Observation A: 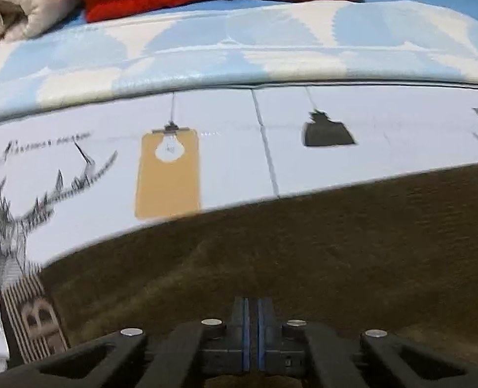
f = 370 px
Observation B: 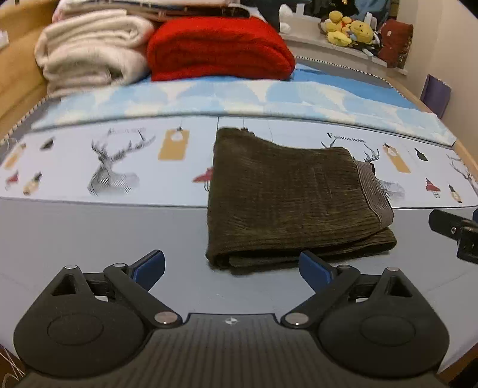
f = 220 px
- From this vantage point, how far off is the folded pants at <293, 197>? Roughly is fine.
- ~35 cm
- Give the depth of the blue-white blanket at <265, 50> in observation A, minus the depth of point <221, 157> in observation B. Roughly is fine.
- 13 cm
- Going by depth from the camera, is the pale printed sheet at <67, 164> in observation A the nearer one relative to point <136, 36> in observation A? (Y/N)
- Y
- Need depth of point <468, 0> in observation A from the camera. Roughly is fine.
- ~79 cm
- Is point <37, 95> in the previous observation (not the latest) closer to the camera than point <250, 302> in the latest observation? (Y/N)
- N
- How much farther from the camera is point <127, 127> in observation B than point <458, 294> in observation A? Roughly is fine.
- 32 cm
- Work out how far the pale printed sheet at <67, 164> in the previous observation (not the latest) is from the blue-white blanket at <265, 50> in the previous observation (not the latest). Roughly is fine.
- ~32 cm
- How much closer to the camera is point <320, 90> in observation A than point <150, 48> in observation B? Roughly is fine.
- 20 cm
